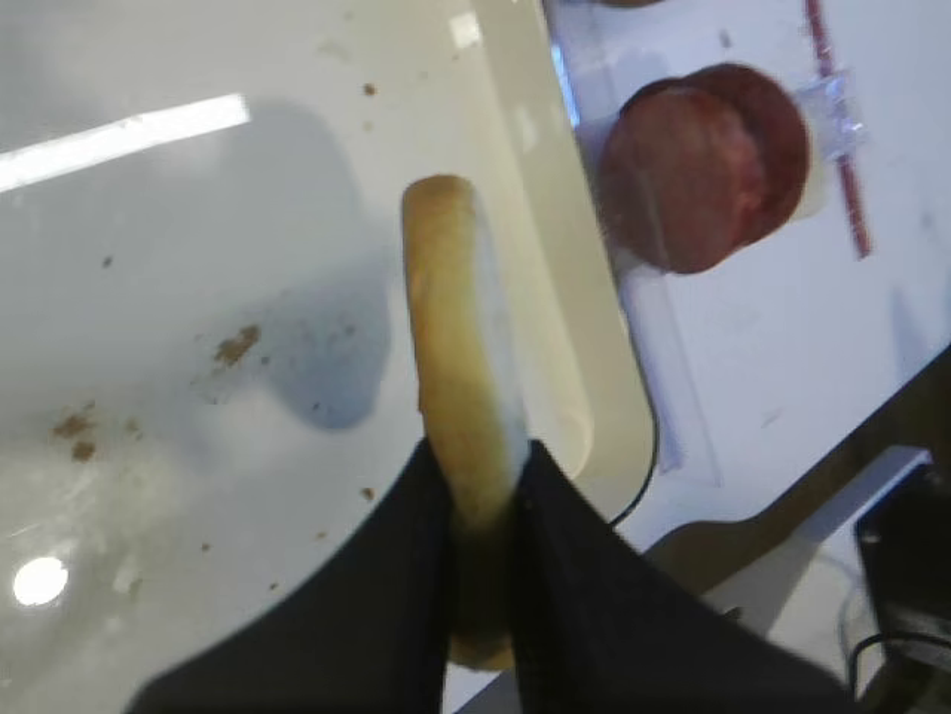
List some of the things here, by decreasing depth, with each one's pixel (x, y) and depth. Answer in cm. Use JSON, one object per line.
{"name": "clear plastic package", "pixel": [602, 57], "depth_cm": 24.7}
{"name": "red round sausage slice", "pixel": [682, 176], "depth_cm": 24.0}
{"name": "red round sausage slice", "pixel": [777, 127], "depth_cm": 23.4}
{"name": "cream plastic tray", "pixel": [208, 384], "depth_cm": 20.6}

